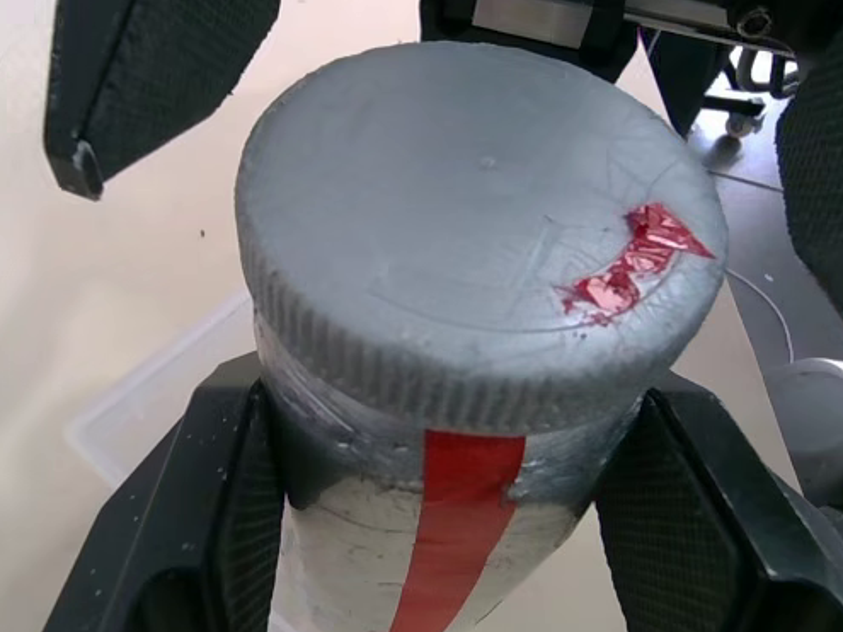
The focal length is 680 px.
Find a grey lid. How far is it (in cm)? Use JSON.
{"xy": [428, 186], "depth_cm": 6.4}
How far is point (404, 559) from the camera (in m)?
0.080
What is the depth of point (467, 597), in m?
0.092
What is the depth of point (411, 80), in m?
0.072
